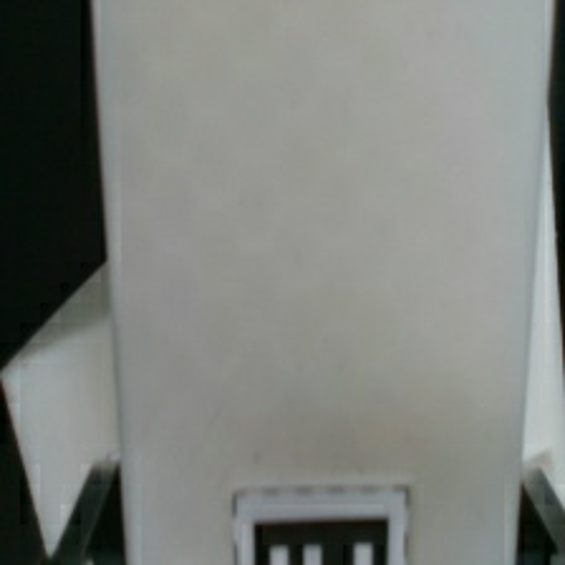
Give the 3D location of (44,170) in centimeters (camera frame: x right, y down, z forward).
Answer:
(-12.7, -3.2, 20.9)

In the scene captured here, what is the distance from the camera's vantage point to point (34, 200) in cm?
21.1

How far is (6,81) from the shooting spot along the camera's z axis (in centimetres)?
20.3

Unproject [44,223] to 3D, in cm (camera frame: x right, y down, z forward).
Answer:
(-12.9, -1.6, 21.2)

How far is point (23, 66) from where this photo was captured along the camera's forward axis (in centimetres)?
20.3

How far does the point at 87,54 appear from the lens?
0.200 m

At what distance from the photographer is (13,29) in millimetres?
200

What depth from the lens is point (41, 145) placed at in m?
0.208

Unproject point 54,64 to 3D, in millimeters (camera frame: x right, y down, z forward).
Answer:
(-118, -61, 203)

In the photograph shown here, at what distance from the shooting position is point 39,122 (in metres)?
0.206

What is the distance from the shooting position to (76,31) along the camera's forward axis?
20.0 centimetres

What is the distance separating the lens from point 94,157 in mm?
209
